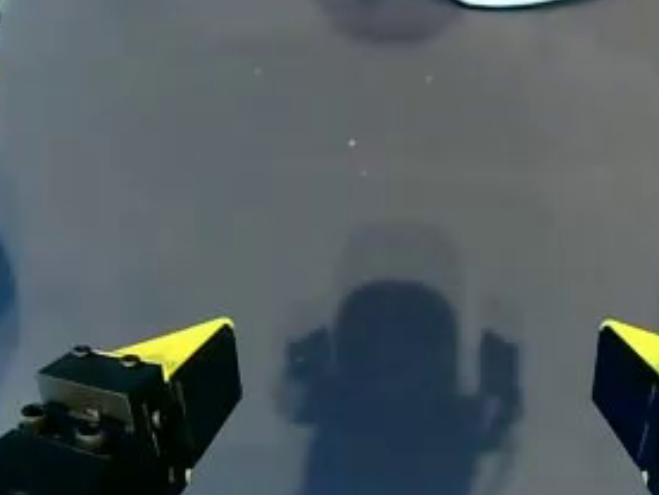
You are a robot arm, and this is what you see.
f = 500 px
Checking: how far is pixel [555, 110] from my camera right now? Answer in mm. Roughly 267 mm.
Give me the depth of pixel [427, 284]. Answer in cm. Pixel [427, 284] sits about 27.6 cm away.
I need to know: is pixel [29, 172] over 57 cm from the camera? no
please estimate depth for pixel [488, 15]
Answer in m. 0.274 m.
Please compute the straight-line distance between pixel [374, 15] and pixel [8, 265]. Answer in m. 0.316 m
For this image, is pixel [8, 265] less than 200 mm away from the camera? no
